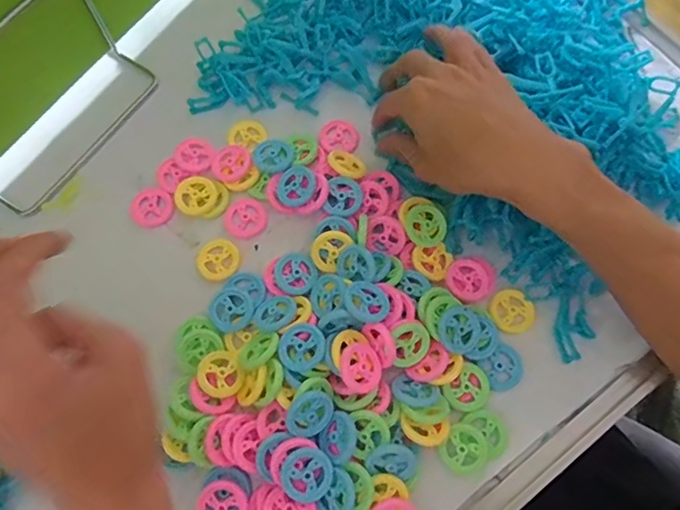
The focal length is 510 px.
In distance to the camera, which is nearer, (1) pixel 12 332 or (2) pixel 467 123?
(1) pixel 12 332

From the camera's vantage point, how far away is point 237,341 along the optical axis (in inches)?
13.29

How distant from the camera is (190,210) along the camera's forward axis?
0.365 m

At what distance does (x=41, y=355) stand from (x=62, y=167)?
23.9 cm

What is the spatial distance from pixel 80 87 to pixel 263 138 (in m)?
0.158

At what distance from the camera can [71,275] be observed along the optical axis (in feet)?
1.179

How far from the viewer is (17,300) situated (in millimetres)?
198

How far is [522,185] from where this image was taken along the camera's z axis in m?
0.278

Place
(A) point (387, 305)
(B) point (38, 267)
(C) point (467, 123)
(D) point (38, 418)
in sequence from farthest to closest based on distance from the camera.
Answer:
1. (A) point (387, 305)
2. (C) point (467, 123)
3. (B) point (38, 267)
4. (D) point (38, 418)

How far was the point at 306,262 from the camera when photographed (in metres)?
0.353

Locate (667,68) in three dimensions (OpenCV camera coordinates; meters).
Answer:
(0.267, -0.152, 0.416)

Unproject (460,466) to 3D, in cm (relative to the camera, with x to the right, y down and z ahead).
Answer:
(7.4, 12.9, 31.2)

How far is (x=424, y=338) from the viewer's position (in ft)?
1.049

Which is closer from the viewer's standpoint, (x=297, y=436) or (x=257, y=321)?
(x=297, y=436)

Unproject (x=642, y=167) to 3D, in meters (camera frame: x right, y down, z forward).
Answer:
(0.214, -0.062, 0.362)

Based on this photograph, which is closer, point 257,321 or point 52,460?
point 52,460

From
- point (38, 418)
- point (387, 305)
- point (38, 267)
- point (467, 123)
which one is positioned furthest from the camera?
point (387, 305)

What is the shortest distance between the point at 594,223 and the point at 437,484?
17.8 cm

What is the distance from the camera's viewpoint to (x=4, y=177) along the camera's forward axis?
0.378 m

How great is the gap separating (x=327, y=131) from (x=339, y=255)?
0.104 meters

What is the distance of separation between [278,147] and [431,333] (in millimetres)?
171

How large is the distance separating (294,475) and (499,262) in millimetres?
197

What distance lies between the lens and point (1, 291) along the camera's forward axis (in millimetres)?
196
